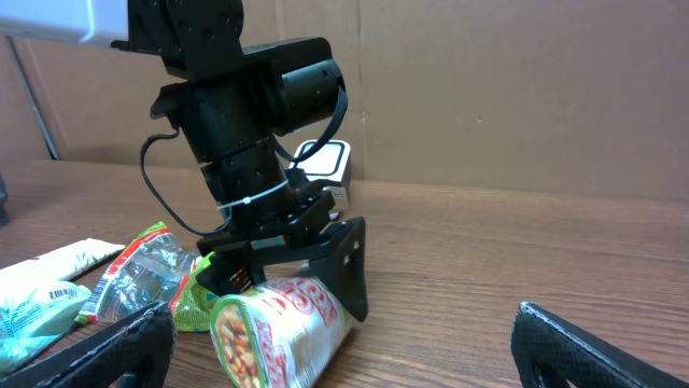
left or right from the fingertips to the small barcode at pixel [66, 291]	left
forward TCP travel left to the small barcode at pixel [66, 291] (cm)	20
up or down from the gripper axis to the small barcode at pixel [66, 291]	down
